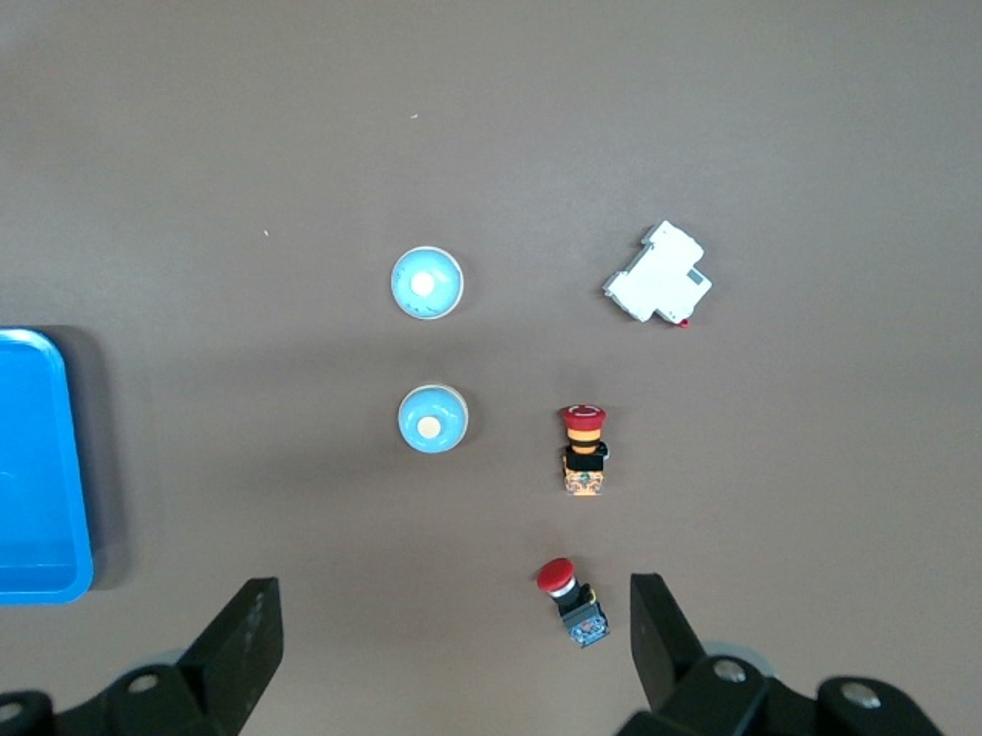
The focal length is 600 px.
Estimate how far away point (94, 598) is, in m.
0.591
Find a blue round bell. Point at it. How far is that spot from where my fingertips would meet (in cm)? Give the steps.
Where the fingertips would meet: pixel (455, 586), depth ≈ 16.4 cm
Blue round bell: pixel (427, 276), depth ≈ 49.5 cm
Ahead = object depth − fingertip depth = 49.5 − 16.4 = 33.1 cm
Right of the fingertips ≈ -4.5 cm
Down from the fingertips ≈ -13.8 cm
Total distance = √(ahead² + right² + down²) = √(33.1² + (-4.5)² + (-13.8)²) = 36.1 cm
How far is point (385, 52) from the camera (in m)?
0.502
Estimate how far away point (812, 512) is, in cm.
55.6
